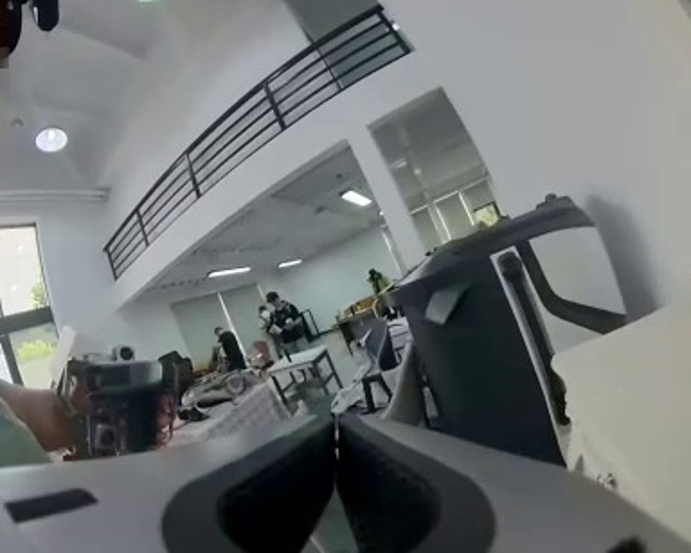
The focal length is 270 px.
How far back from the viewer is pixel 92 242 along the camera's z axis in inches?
150.32

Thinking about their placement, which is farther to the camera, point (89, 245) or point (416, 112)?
point (89, 245)

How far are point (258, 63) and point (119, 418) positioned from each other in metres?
4.086

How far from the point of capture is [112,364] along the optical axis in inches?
8.99

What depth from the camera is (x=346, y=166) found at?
3.415m

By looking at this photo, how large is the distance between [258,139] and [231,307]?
426.1 centimetres

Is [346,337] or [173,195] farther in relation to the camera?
[346,337]

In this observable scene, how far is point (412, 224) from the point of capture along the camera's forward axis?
7.724 feet

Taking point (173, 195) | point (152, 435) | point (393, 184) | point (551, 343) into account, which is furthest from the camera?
point (173, 195)

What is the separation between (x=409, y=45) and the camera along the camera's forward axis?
2.211 meters

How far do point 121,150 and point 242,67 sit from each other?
267.7 cm

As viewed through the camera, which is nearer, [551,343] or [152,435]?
[152,435]

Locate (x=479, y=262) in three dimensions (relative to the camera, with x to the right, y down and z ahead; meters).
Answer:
(0.361, -0.039, 0.692)

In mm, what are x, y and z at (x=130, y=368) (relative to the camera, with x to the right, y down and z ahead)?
(-226, 97, 231)

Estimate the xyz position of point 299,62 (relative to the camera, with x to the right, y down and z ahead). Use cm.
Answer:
(-52.8, -255.9, 273.0)

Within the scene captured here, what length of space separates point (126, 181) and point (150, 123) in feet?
3.476

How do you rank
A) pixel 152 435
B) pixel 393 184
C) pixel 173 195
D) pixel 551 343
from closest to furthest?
pixel 152 435, pixel 551 343, pixel 393 184, pixel 173 195

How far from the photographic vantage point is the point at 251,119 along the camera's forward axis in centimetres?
299.2

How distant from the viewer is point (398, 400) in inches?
32.33

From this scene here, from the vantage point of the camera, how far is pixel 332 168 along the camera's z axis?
3.321 m

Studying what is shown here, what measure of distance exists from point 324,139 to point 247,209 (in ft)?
4.081

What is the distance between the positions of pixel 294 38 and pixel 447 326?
3888 mm

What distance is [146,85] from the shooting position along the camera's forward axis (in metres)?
3.358
